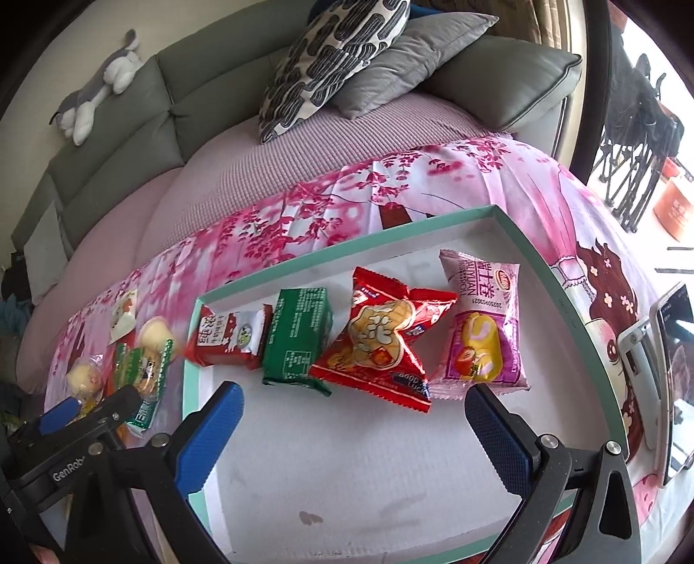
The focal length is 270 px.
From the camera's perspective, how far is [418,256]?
0.733ft

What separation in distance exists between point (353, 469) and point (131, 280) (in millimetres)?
439

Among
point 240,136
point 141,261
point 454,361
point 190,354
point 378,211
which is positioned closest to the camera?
point 454,361

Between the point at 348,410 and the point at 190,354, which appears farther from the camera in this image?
the point at 190,354

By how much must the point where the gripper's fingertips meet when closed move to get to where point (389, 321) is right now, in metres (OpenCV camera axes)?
(0.018, -0.029, 0.004)

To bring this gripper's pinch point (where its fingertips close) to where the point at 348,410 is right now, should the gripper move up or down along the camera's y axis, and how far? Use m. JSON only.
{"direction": "down", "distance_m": 0.034}

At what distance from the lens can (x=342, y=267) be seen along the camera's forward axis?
0.227m

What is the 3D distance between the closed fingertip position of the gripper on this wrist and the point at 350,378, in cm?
2.5

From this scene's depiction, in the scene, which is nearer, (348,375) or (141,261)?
(348,375)

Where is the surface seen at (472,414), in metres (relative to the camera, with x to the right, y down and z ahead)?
(0.051, 0.046, 0.098)

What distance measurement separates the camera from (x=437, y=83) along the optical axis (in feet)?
1.258

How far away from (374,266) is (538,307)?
142 millimetres

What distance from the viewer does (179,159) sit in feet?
2.293

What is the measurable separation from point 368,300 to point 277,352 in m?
0.073

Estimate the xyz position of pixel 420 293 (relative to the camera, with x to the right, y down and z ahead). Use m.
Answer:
(0.042, -0.008, 0.159)

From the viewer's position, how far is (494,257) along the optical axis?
0.672ft

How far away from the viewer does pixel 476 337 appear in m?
0.140

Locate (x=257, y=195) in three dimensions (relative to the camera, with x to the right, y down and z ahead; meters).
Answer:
(-0.142, -0.167, 0.358)

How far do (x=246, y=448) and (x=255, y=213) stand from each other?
284 mm

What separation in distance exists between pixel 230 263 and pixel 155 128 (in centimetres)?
86.9

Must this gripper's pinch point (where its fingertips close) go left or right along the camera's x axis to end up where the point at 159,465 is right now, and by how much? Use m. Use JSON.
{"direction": "left", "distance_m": 0.055}

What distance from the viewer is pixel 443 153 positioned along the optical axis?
293 millimetres

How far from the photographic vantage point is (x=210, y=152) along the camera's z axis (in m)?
0.538

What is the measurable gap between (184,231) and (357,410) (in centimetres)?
39.7

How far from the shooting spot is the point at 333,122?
0.392 metres

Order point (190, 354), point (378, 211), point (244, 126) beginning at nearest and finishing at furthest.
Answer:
point (190, 354) < point (378, 211) < point (244, 126)
